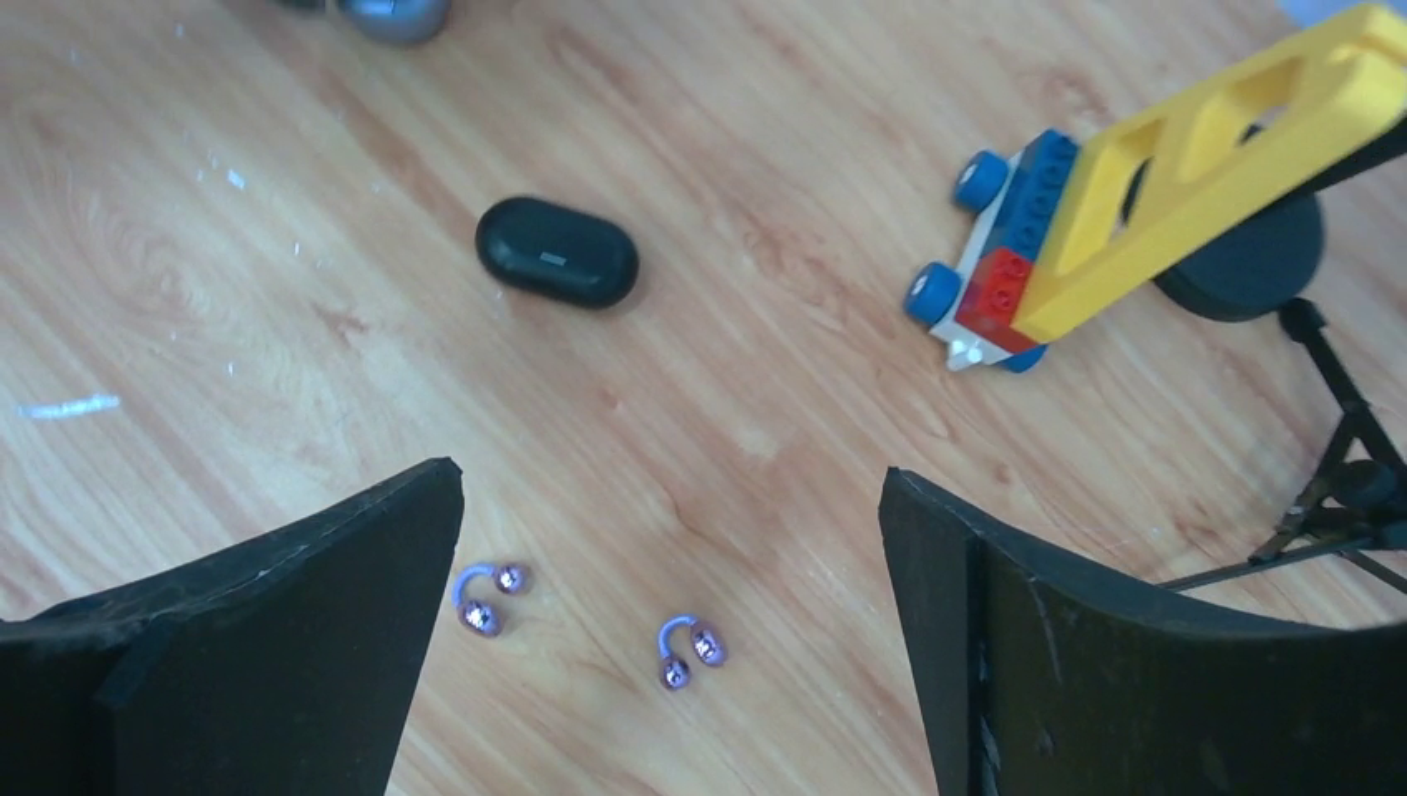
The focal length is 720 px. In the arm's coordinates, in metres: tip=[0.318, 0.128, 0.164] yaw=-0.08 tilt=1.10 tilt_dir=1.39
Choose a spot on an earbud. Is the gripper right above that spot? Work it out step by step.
Earbud: at (705, 642)
Going straight down, the gripper lands at: (612, 515)
Gap right in the picture ≈ 0.038 m
Gap up in the picture ≈ -0.050 m
Picture right, in the arm's axes = (cos(yaw), sin(yaw)) = (cos(-0.08), sin(-0.08)) = (0.997, -0.080)
Picture up, in the arm's axes = (-sin(yaw), cos(yaw)) = (0.080, 0.997)
Move = gap right × picture right + gap up × picture up = 0.038 × (0.997, -0.080) + (-0.050) × (0.080, 0.997) = (0.034, -0.053) m
Target = tip + move = (0.318, 0.128) + (0.034, -0.053) = (0.352, 0.075) m
Distance to move = √(0.034² + (-0.053)²) = 0.063 m
Lined up (within 0.02 m)? 0.063 ≥ 0.02, so no
